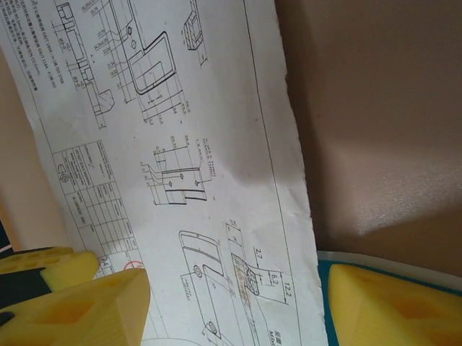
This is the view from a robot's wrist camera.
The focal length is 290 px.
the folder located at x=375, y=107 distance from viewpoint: 77mm.
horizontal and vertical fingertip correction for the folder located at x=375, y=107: 37mm to the right / 55mm up.
